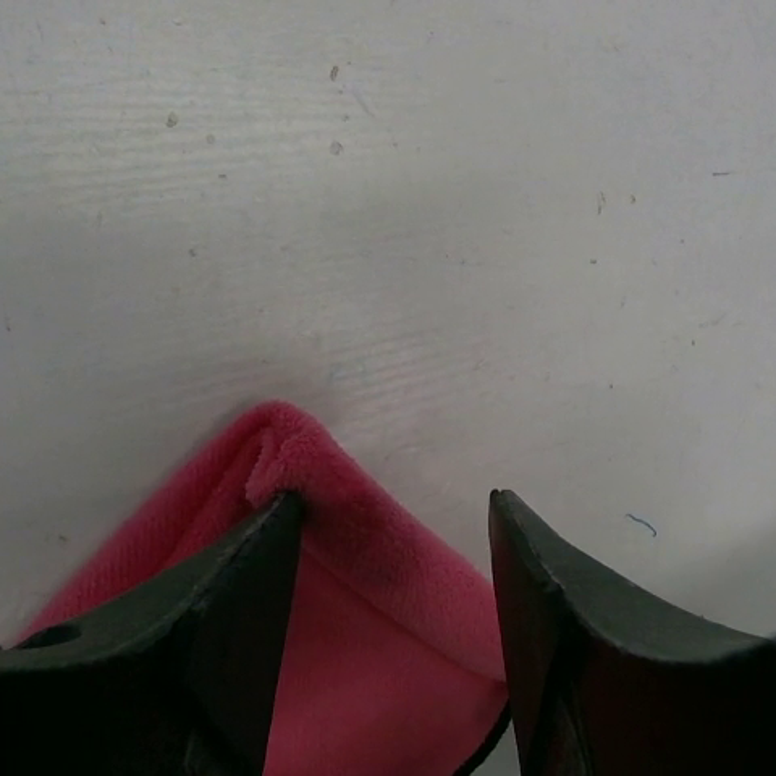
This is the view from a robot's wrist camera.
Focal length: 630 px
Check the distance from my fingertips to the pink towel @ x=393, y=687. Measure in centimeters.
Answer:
8.9
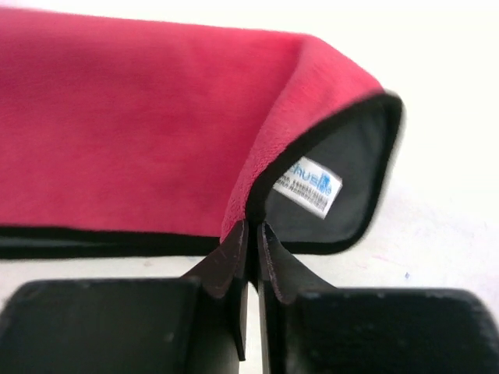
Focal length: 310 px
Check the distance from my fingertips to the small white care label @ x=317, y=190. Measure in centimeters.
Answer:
7.8
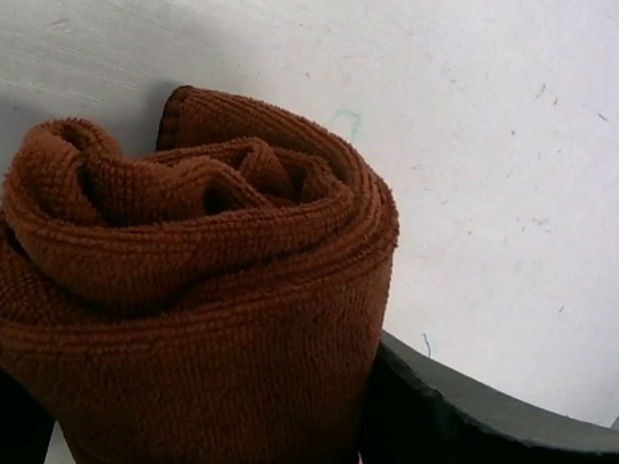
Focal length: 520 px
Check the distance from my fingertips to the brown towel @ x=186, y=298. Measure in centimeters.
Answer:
6.8
